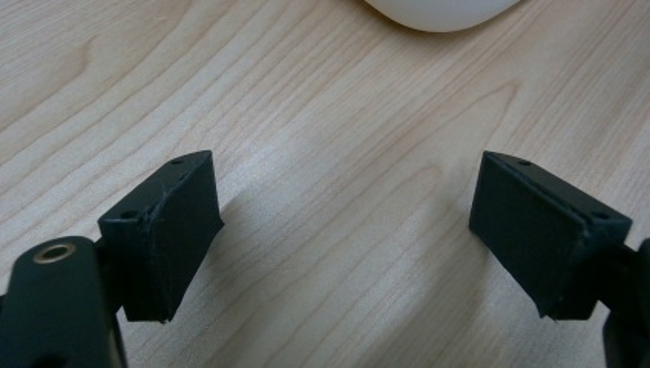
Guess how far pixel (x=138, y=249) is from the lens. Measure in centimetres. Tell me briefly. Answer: Measured from the camera, pixel (x=138, y=249) is 6.5 cm away.
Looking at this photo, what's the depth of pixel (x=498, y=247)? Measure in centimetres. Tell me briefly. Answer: The estimated depth of pixel (x=498, y=247) from the camera is 8.6 cm.
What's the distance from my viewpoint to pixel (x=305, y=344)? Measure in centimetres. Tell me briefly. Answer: The range from the camera to pixel (x=305, y=344) is 9.4 cm.
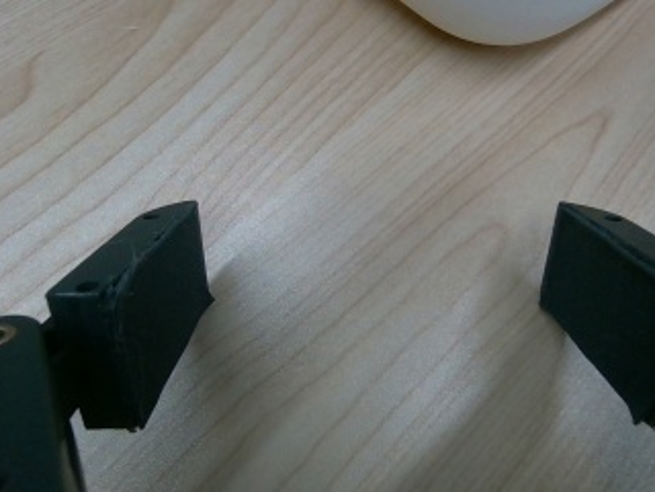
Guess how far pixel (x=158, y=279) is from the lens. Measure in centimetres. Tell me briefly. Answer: Measured from the camera, pixel (x=158, y=279) is 7.8 cm away.
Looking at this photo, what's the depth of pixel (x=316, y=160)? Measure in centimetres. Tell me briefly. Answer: The estimated depth of pixel (x=316, y=160) from the camera is 12.2 cm.
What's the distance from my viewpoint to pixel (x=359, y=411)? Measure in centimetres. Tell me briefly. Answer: The range from the camera to pixel (x=359, y=411) is 9.7 cm.
